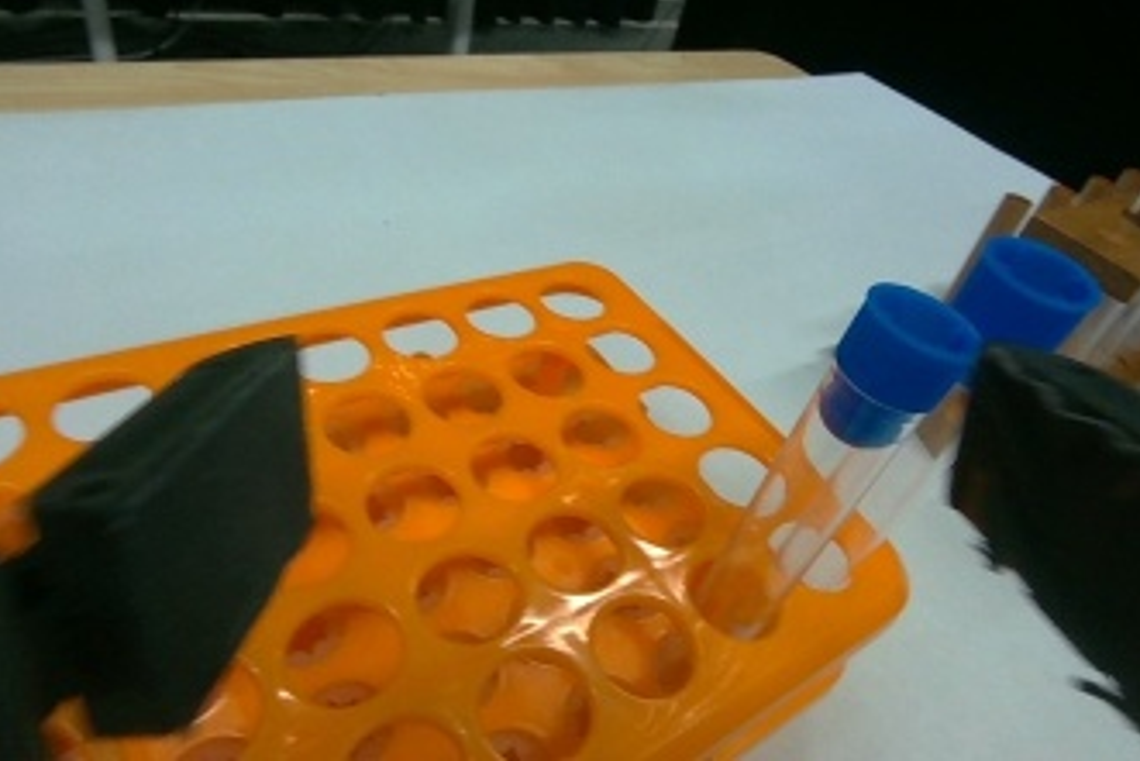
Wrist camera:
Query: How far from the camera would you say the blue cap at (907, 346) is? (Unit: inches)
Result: 3.8 inches
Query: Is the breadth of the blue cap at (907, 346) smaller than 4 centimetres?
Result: Yes
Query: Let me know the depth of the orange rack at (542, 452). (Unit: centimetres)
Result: 16.1 centimetres
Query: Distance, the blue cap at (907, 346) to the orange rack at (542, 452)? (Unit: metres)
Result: 0.084 metres
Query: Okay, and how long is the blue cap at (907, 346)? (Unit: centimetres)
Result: 2.2 centimetres
